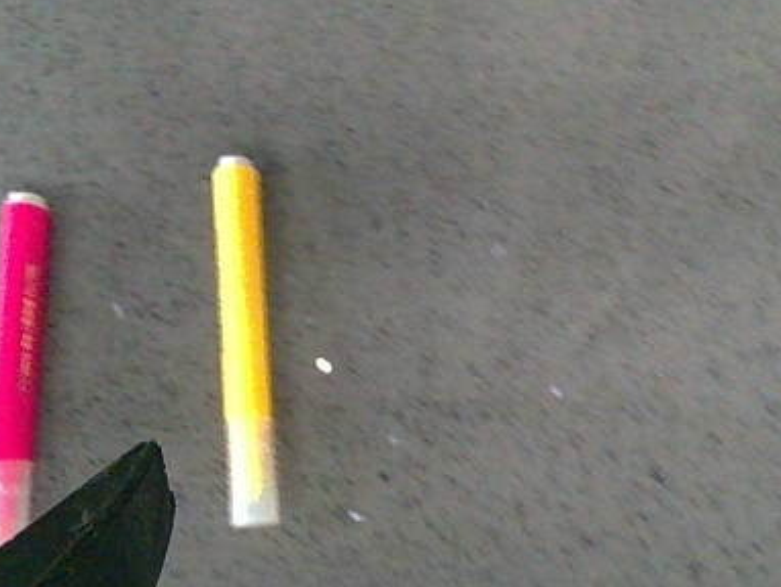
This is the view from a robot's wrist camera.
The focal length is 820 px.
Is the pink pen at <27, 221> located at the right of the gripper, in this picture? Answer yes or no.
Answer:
No
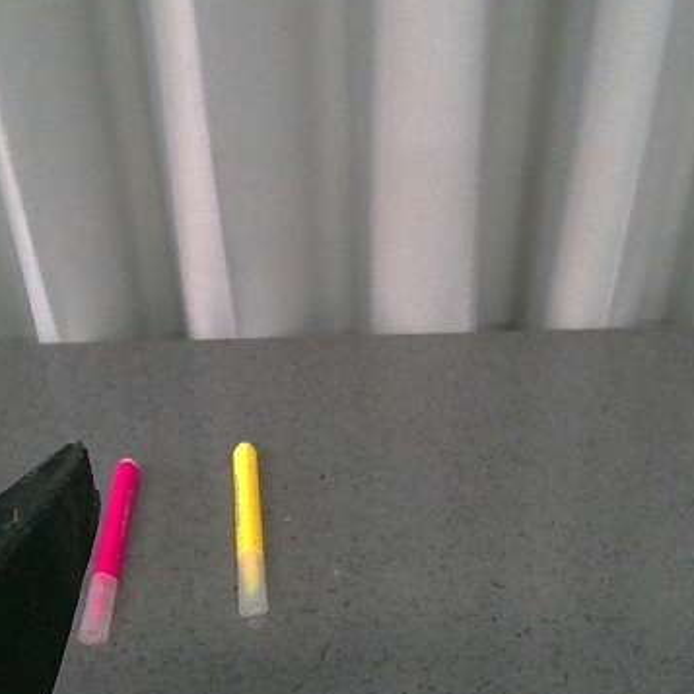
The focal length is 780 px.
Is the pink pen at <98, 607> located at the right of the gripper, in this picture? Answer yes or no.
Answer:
No
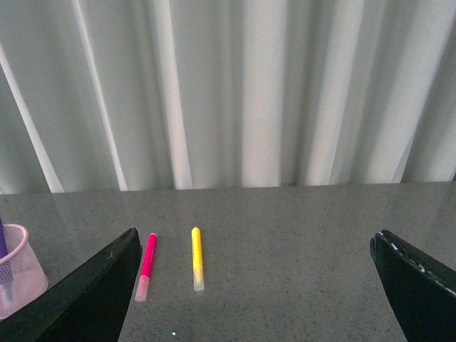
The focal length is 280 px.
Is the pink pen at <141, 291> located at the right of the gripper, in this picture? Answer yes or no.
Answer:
No
